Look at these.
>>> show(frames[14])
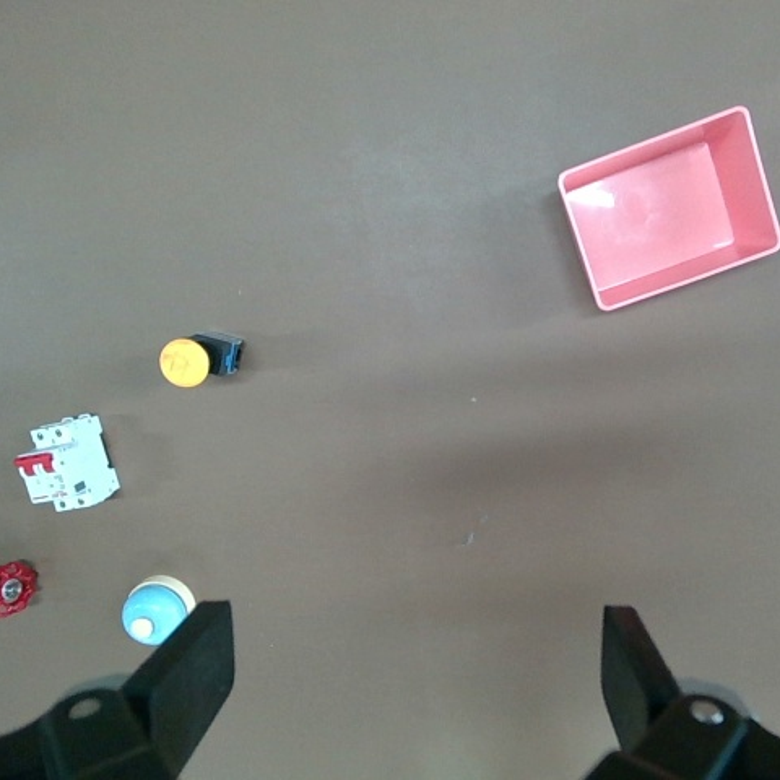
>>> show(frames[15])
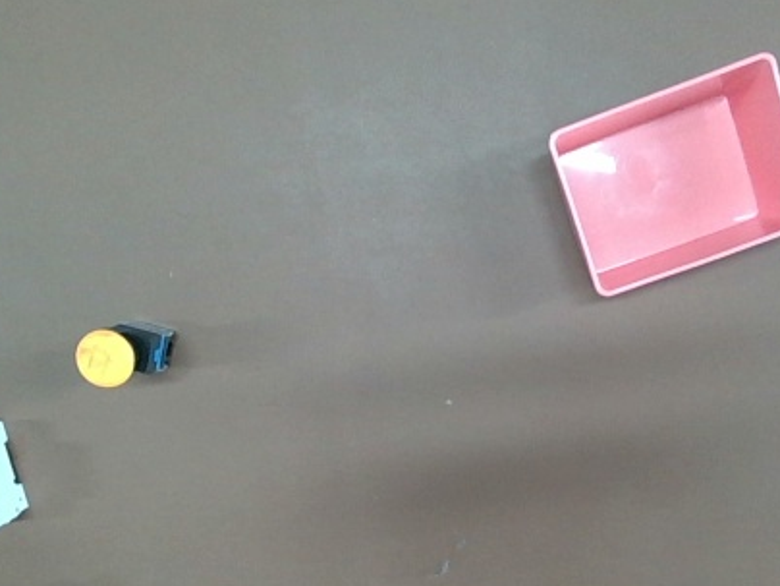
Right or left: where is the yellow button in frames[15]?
left
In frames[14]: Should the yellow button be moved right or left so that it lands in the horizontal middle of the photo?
right
